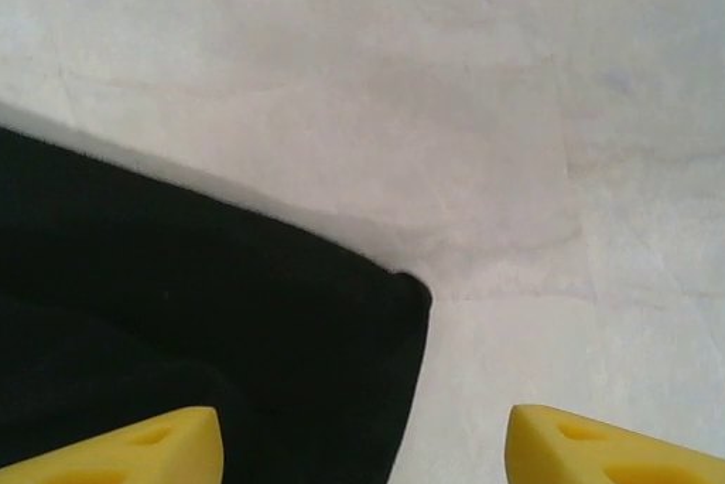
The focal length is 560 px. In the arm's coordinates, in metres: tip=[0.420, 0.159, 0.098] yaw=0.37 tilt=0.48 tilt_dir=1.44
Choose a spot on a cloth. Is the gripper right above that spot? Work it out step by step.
Cloth: at (92, 297)
Going straight down, the gripper lands at: (300, 335)
Error right in the picture ≈ -0.057 m
Error up in the picture ≈ 0.014 m
Picture right, in the arm's axes = (cos(yaw), sin(yaw)) = (cos(0.37), sin(0.37)) = (0.932, 0.362)
Picture up, in the arm's axes = (-sin(yaw), cos(yaw)) = (-0.362, 0.932)
Move = error right × picture right + error up × picture up = -0.057 × (0.932, 0.362) + 0.014 × (-0.362, 0.932) = (-0.058, -0.008) m
Target = tip + move = (0.420, 0.159) + (-0.058, -0.008) = (0.362, 0.151) m
Distance to move = √((-0.058)² + (-0.008)²) = 0.059 m
Lined up (within 0.02 m)? 0.059 ≥ 0.02, so no
